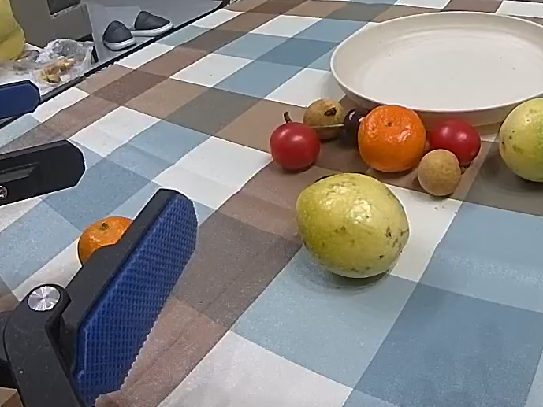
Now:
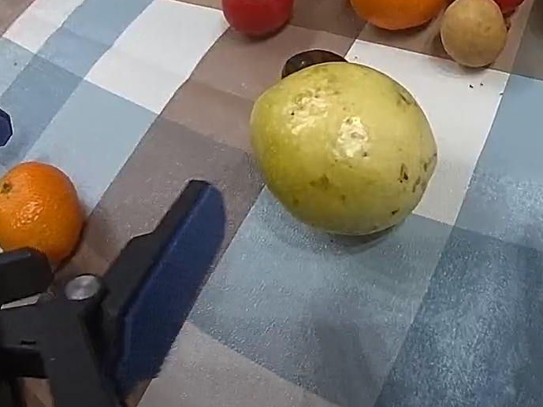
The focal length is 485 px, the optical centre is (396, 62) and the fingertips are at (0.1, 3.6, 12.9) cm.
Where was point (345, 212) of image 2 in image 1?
[352, 252]
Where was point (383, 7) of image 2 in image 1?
[381, 156]
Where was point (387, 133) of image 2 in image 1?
[380, 208]
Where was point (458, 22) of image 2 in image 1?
[428, 165]
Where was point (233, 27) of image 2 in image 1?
[275, 161]
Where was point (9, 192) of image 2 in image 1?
[105, 228]
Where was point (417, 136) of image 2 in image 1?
[397, 215]
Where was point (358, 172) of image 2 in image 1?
[363, 226]
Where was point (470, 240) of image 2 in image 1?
[429, 290]
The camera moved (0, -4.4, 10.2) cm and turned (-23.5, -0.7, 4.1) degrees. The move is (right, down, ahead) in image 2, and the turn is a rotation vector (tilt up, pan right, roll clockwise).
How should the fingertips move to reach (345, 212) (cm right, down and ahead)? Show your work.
Match in image 1: (352, 252)
Lens distortion: too large to triangulate
Estimated depth ≈ 13.0 cm
Right of the camera ≈ -1.4 cm
Down from the camera ≈ 4.2 cm
Offset = (right, down, depth) - fingertips = (-1.4, 4.2, 13.0) - (0.1, 3.6, 12.9) = (-1.5, 0.6, 0.1) cm
Is that point where the fingertips would close? yes
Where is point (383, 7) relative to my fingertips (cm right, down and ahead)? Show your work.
Match in image 1: (381, 156)
Lens distortion: small
Without the rotation = (381, 156) rotated by (23.5, 0.7, -4.1) degrees = (386, -45)
Disparity in y = -45 - 7 = -52 px
Pixels from centre = -45 - 62 = -107 px
Depth = (focal length · move down - pixels from centre · move ahead) / disparity = (485 · (-4.4) - (-107) · 10.2) / (-52) = (-2134 - (-1091.4)) / (-52) = -1042.6 / (-52) = 20.0 cm
Right of the camera = (x - centre x) · depth / focal length = (383 - 396) · 20.0 / 485 = -0.5 cm
Down from the camera = (y - centre y) · depth / focal length = (7 - 62) · 20.0 / 485 = -2.3 cm
Offset = (right, down, depth) - fingertips = (-0.5, -2.3, 20.0) - (0.1, 3.6, 12.9) = (-0.6, -5.9, 7.1) cm
Is that point where the fingertips would close? no
